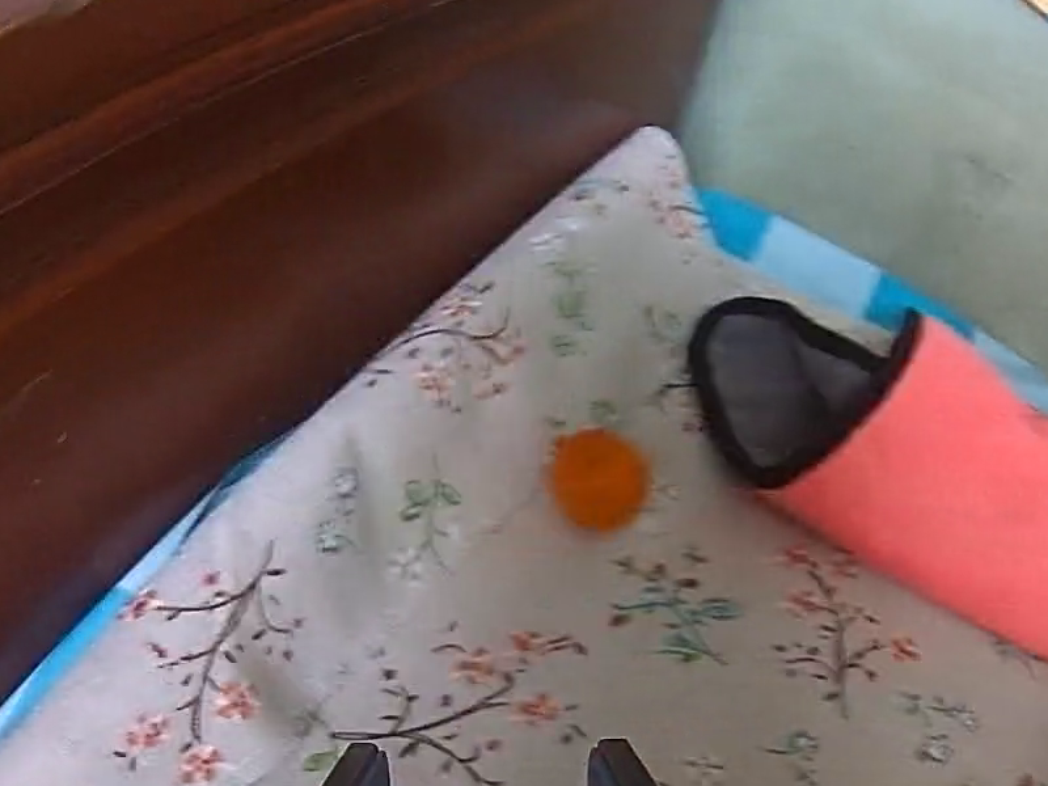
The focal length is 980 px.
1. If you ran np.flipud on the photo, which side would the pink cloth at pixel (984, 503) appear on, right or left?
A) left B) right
B) right
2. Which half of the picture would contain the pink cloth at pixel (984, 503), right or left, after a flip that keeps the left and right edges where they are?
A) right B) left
A) right
